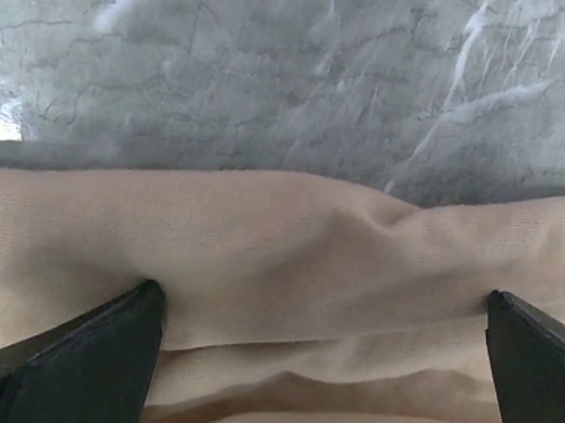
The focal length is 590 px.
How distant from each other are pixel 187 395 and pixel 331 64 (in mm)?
99

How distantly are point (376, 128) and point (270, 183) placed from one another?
30 millimetres

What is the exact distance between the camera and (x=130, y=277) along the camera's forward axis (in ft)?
0.487

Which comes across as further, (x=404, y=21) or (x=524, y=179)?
(x=524, y=179)

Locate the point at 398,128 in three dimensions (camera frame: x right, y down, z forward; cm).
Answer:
(3.0, -2.1, 14.7)

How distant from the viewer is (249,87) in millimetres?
137

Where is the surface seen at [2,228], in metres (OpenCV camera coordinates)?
(-0.063, 0.004, 0.138)

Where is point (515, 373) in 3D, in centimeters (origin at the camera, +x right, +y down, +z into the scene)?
(4.9, 3.4, 11.8)

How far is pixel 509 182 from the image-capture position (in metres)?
0.159

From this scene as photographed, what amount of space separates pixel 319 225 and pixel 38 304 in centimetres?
7.3

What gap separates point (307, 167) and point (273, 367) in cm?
5.9

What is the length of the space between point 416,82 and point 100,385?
0.098m

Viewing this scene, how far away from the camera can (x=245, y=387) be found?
0.172 meters

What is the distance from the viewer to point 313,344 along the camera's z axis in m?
0.164

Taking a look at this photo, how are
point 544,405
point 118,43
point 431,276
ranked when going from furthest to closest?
point 431,276 > point 118,43 > point 544,405

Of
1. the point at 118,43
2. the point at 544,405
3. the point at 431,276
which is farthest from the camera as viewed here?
the point at 431,276

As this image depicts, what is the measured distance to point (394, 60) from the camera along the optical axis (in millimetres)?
139

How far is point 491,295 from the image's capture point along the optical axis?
15.0 centimetres

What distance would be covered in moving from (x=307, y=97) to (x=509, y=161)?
0.060m

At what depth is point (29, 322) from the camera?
15.4 centimetres

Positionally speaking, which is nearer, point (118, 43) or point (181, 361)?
point (118, 43)

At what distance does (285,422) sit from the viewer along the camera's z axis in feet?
0.564
